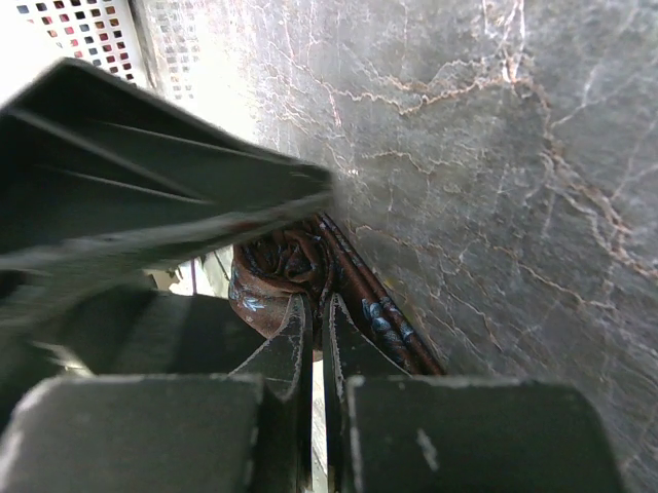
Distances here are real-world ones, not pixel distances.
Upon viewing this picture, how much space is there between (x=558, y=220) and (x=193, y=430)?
6.7cm

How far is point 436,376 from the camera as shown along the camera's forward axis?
0.117m

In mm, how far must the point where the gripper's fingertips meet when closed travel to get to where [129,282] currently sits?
86

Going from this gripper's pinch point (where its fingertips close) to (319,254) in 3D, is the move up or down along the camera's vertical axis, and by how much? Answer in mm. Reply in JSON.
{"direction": "up", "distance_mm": 18}

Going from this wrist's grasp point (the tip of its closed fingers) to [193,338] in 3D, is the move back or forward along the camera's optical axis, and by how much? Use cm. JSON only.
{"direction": "forward", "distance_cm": 3.0}

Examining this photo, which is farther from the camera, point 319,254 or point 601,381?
point 319,254

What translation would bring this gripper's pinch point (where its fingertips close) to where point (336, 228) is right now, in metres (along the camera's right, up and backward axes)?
(0.005, 0.028, 0.000)

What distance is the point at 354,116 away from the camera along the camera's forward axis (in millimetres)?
116

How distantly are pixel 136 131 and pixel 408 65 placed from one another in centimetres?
7.7

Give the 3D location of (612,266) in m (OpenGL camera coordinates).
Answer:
(0.046, -0.003, -0.065)

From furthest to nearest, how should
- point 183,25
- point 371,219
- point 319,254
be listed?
point 183,25 > point 319,254 > point 371,219

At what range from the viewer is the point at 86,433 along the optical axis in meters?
0.032

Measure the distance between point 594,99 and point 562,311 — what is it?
1.52 inches

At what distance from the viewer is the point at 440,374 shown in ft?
0.385

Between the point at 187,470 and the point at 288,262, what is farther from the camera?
the point at 288,262

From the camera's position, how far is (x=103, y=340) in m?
0.158

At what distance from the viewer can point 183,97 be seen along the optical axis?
0.322 metres

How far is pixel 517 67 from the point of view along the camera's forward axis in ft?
0.222

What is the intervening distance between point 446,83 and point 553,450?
72mm

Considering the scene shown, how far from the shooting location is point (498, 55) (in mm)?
70

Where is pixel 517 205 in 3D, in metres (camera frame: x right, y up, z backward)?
(0.037, 0.008, -0.077)

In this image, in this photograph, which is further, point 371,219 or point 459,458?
point 371,219

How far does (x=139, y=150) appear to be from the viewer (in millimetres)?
110

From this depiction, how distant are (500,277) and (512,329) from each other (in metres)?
0.012

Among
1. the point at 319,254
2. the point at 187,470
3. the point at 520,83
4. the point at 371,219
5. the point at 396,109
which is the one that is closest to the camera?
the point at 187,470

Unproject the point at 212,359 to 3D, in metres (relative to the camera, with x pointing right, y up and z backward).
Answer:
(-0.050, -0.049, -0.173)
